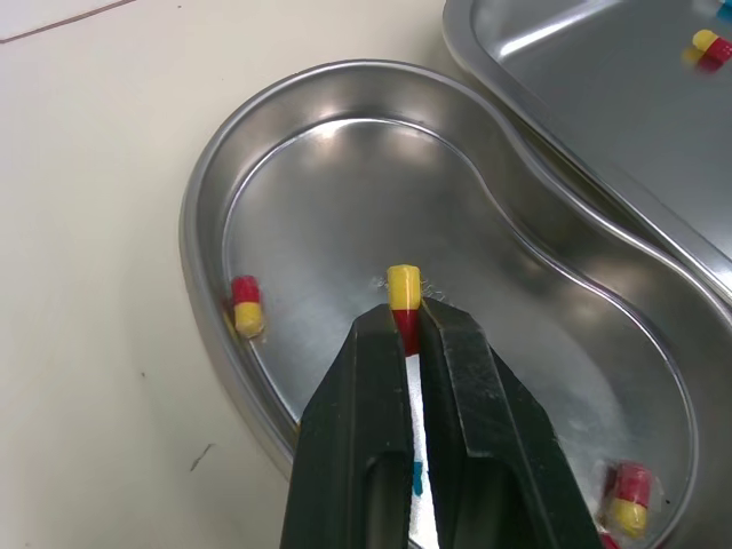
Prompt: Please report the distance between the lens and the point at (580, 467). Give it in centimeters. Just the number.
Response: 11.6

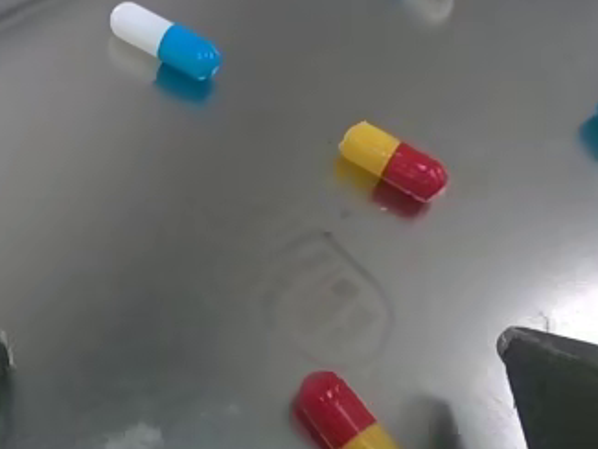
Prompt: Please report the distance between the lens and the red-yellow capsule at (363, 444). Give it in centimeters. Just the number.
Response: 9.8

